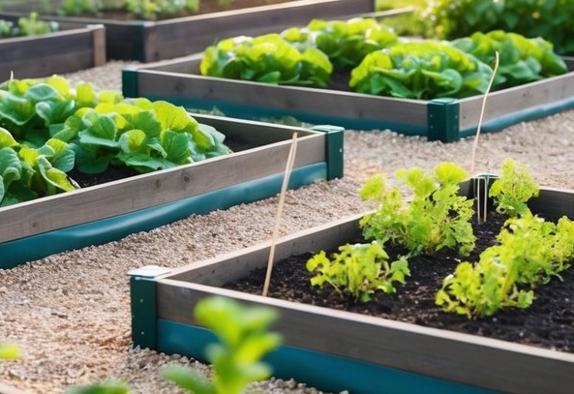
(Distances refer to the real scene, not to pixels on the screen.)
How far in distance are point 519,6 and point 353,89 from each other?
2.08 m

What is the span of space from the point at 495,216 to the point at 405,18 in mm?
5551

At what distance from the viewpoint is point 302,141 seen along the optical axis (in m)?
5.91

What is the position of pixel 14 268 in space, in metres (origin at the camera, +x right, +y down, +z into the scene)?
(-1.02, 0.27, 4.70)

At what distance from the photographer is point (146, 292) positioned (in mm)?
3925

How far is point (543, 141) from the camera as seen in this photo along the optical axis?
684 cm

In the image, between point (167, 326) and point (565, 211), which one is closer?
point (167, 326)

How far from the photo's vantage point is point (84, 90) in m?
5.75

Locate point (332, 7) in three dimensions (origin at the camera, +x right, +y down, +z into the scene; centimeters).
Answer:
(39, -164, 1077)

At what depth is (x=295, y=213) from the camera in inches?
215

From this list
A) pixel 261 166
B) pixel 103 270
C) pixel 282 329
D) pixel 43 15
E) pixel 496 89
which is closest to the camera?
pixel 282 329

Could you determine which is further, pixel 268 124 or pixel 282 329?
pixel 268 124

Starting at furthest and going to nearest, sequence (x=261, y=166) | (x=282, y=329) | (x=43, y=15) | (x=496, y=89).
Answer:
(x=43, y=15), (x=496, y=89), (x=261, y=166), (x=282, y=329)

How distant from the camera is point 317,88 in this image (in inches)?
290

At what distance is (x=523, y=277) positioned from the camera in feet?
12.7

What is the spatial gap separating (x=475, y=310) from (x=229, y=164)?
201 cm

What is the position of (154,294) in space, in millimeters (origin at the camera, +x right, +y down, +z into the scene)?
(-414, 305, 3921)

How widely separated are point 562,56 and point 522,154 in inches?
83.9

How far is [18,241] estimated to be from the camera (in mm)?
4716

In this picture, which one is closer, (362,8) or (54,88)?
(54,88)

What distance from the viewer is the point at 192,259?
484cm

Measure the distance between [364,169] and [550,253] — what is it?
7.62ft

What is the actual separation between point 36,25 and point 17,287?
495 centimetres
